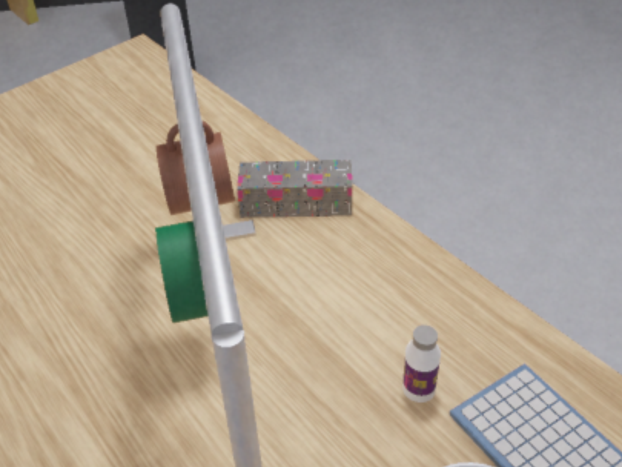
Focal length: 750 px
**Quick one: depth of the box located at (295,188) (centimetres)?**
122.1 centimeters, roughly.

**Which lies at a shorter distance from the camera: the bottle located at (421,364) or the surface at (395,277)?**
The bottle located at (421,364) is nearer.

**What's the distance to the surface at (483,433) from the camera position (centimetres)?**
96.2 centimeters, roughly.

**What's the camera depth reading for the surface at (175,241) (centimetres)?**
66.3 centimeters from the camera.

**distance camera the surface at (231,231)
I need it in centimetres.**
Around 122.9 centimeters.

**What depth would a depth sensor at the camera report for the surface at (490,321) (centimetres)?**
Estimated at 110.5 centimeters.

**Need depth of the surface at (228,357) from the camera. I need it in centimetres.**
Roughly 57.6 centimeters.

**What distance separates the surface at (420,377) from the camera (centimetres)?**
About 97.4 centimeters.

